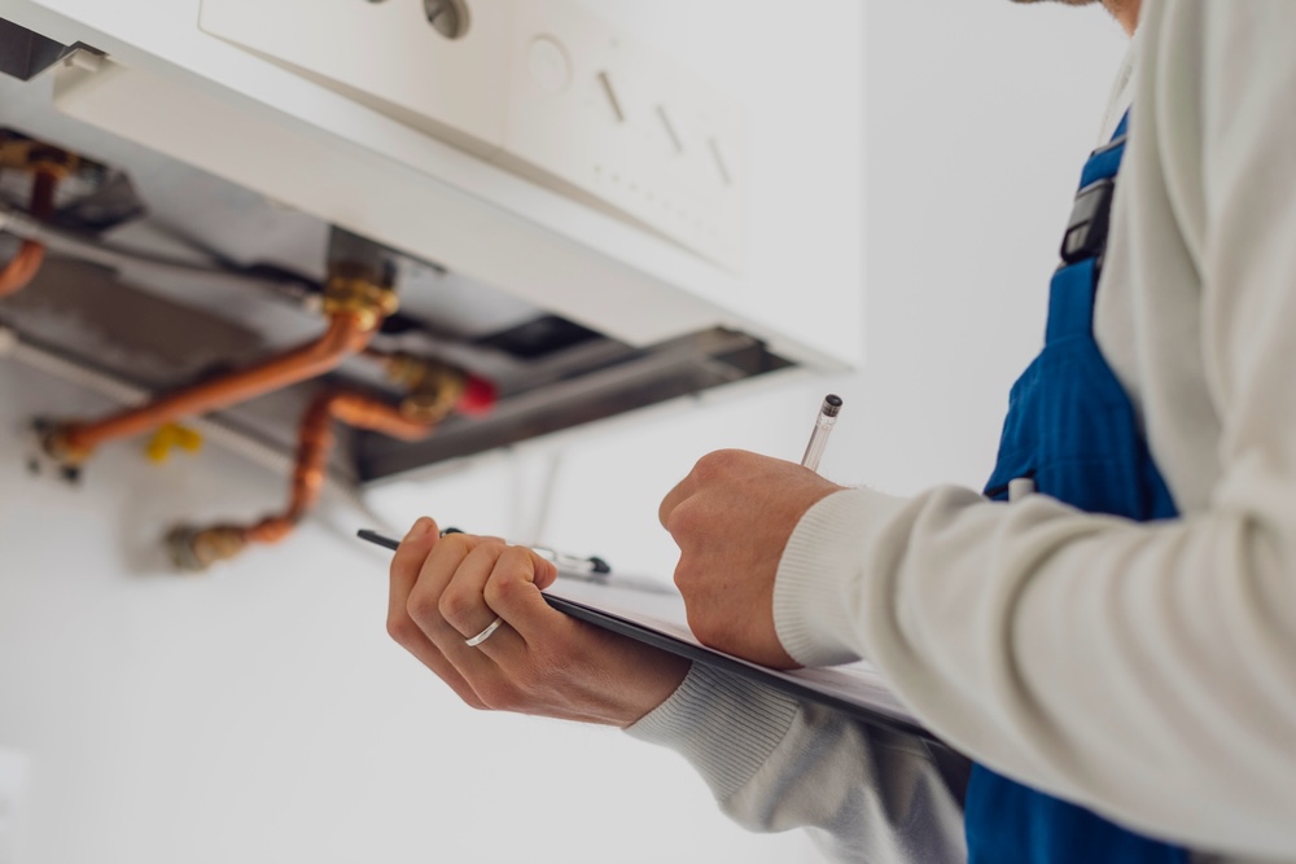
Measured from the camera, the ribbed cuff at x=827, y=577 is 82.8 centimetres away.
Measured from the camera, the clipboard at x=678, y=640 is 84.1 centimetres away.
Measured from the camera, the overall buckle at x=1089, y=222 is 90.6 centimetres away.
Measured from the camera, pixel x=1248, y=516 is 71.9 centimetres away.
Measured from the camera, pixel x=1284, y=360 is 72.6 centimetres away.
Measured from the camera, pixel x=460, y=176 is 123.3 centimetres away.
